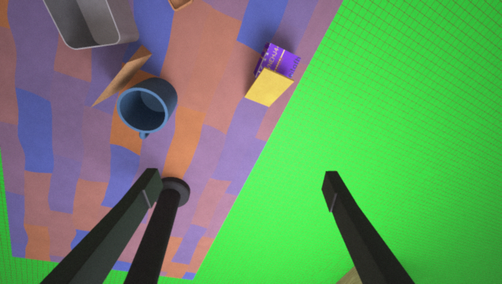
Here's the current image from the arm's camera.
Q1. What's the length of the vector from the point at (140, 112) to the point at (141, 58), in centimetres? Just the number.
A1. 10.3

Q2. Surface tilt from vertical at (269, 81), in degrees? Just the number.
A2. 48

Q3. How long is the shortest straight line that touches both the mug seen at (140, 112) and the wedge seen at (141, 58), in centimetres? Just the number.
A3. 1.5

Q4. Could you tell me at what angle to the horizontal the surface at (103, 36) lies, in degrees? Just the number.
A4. 0

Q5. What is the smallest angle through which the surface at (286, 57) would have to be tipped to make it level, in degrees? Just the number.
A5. 0

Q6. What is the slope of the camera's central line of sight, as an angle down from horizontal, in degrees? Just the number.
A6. 60

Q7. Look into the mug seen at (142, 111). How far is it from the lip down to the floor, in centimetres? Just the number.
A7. 8.5

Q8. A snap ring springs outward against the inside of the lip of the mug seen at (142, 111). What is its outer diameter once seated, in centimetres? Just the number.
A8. 6.9

